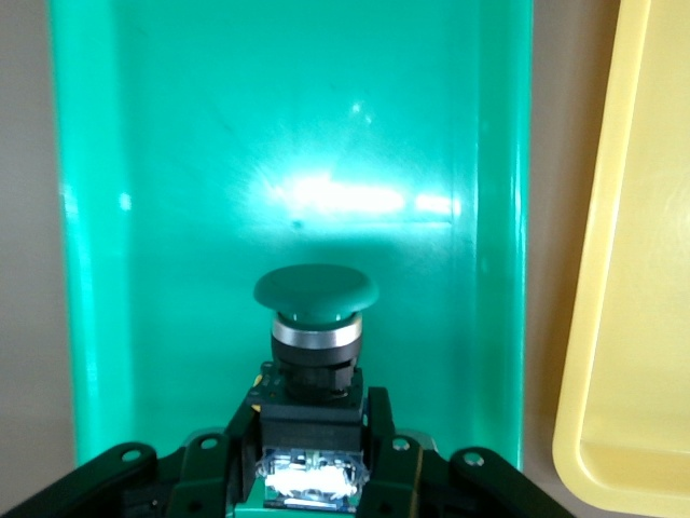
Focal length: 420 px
Tell me if the green tray at <163, 216> is nearer to the camera than 170 mm. Answer in JSON. Answer: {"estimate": false}
Can you measure the green tray at <163, 216> to the green-capped button at <315, 292> (mm)? Answer in JSON. Answer: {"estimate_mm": 148}
How far are the yellow tray at <625, 325> and the surface at <395, 26> from each other (mm)? Answer in JSON. Answer: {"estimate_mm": 220}
Find the distance between the yellow tray at <625, 325> and the camera. In mm, please. Answer in JSON. Answer: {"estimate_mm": 245}
Estimate how far from the lens the surface at <487, 57> is. In mm, please. Answer in JSON. Answer: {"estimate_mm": 232}
please estimate depth for the green-capped button at <315, 292>
In mm, please. Answer in JSON. Answer: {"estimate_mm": 144}
What's the depth of the surface at <647, 191> in this frame (mm)? Answer in JSON. Answer: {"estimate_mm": 238}
